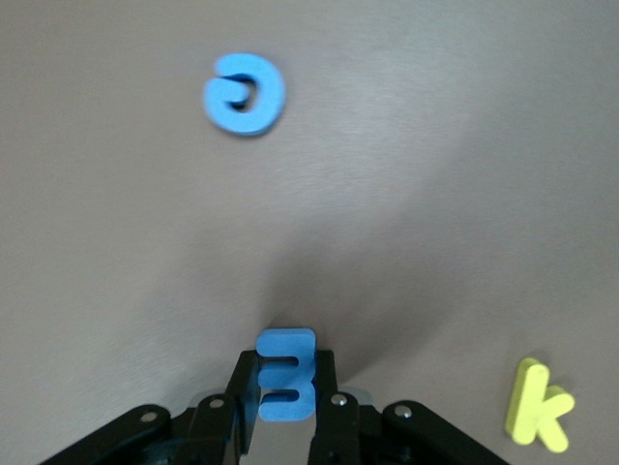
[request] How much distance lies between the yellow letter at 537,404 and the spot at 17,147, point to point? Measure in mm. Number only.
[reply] 247
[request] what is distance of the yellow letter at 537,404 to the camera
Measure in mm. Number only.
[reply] 149
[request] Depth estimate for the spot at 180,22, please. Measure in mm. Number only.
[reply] 157
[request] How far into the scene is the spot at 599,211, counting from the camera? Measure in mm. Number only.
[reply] 150
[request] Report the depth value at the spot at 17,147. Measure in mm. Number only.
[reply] 166
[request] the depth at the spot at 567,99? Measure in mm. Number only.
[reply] 148
